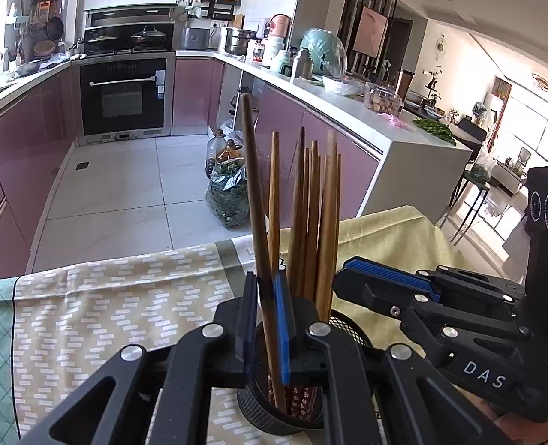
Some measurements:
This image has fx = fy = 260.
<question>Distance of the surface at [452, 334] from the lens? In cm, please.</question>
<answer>Approximately 8.1cm</answer>
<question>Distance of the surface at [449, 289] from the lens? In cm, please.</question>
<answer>Approximately 13.0cm</answer>
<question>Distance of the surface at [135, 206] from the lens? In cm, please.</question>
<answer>Approximately 143.0cm</answer>
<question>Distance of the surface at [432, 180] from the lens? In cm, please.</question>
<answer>Approximately 82.6cm</answer>
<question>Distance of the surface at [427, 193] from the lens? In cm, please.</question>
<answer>Approximately 85.9cm</answer>
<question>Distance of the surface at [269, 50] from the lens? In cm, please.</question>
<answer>Approximately 147.2cm</answer>
